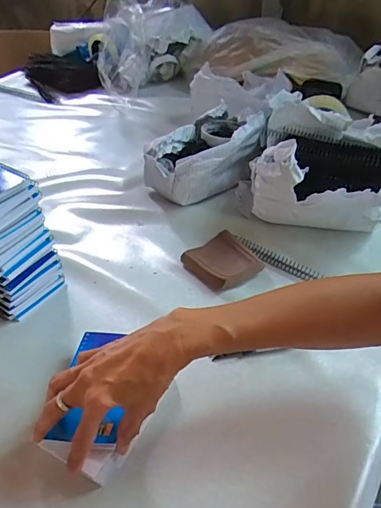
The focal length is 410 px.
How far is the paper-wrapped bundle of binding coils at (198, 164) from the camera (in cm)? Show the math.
Opposite edges: (144, 184), (266, 118)
Physical span ≈ 23.7 cm
Span in pixels = √((266 − 144)² + (184 − 118)²) = 139 px
Depth = focal length × physical span ÷ span in pixels = 410 × 23.7 ÷ 139 = 69.9 cm
